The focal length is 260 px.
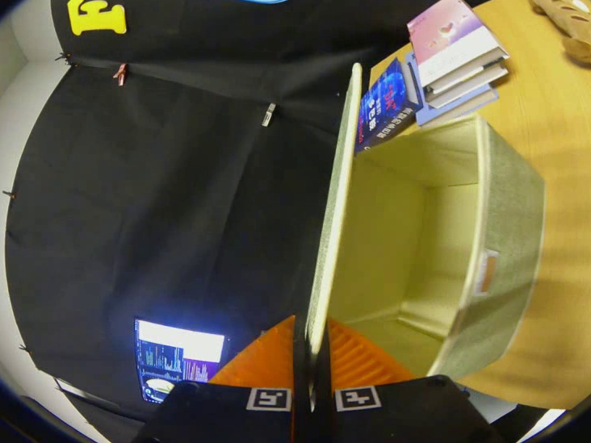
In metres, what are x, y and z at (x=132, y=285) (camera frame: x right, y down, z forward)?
(-0.641, 0.292, 0.874)

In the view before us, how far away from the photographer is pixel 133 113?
0.873m

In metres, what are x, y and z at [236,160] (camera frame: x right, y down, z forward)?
(-0.231, -0.268, 0.994)

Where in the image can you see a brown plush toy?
(576, 18)

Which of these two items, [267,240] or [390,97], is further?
[267,240]

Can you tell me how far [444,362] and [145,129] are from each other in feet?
3.832

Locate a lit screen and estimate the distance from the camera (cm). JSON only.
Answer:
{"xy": [178, 357], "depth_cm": 79.2}

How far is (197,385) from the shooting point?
66mm

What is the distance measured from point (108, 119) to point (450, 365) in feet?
4.296

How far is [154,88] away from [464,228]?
48.37 inches

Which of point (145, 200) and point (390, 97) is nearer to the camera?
point (390, 97)

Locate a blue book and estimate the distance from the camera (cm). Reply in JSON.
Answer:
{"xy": [385, 107], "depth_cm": 49.6}

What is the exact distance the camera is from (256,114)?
1.012 m

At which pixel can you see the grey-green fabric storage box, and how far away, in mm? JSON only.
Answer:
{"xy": [505, 231], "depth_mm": 162}

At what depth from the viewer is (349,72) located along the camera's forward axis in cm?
80.7

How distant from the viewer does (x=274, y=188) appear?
1031mm

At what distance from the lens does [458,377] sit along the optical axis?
162 millimetres

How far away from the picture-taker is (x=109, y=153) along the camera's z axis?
0.851m

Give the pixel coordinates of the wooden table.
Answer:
(581, 151)

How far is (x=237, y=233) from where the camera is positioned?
0.992 m

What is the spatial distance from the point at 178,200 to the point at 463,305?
97.7 centimetres

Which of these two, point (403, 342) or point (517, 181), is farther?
point (403, 342)
